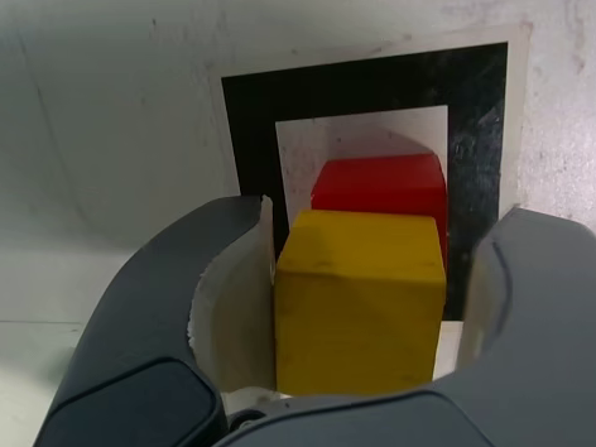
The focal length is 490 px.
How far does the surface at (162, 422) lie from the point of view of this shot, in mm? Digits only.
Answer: 63
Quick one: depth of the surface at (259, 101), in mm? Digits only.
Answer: 185
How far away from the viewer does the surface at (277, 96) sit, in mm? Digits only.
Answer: 183
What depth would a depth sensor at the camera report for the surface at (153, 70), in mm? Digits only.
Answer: 187
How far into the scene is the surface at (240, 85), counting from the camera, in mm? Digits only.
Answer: 184
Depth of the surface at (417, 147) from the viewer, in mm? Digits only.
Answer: 183
